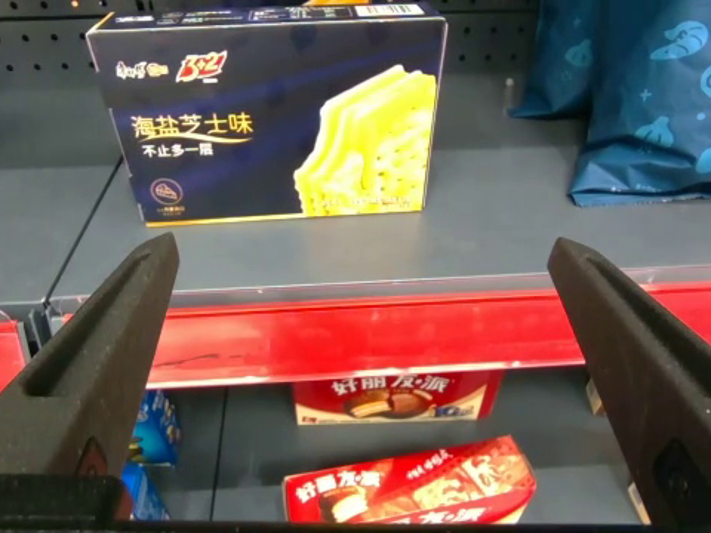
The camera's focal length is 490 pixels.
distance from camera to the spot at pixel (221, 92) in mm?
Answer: 244 mm
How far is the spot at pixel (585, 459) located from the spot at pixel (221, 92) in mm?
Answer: 603 mm
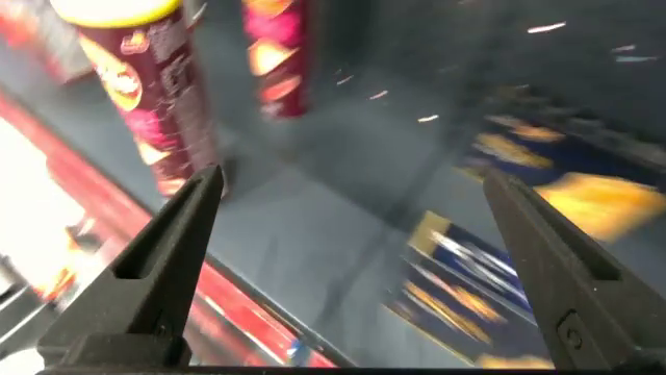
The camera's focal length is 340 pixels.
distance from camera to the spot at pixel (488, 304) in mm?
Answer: 308 mm
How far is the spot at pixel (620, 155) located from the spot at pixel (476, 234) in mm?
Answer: 184 mm
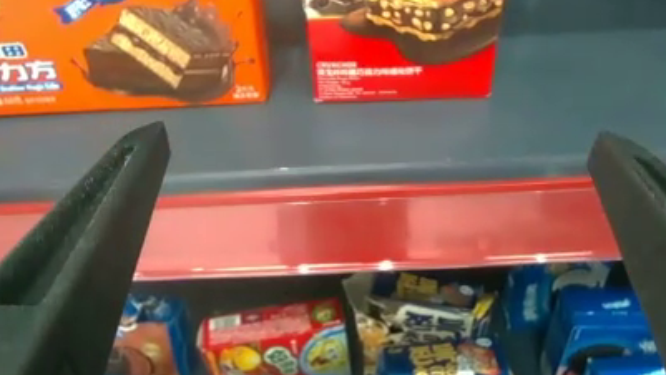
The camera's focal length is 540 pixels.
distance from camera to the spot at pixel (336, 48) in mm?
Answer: 282 mm
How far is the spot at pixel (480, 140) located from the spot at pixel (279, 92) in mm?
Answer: 118 mm
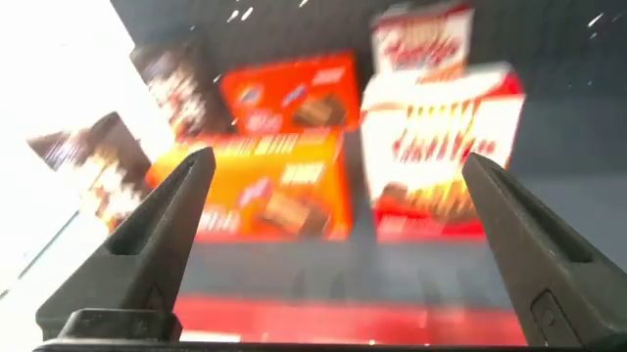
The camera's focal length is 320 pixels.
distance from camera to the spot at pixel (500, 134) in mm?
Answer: 212 mm
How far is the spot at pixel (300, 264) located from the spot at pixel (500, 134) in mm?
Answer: 201 mm
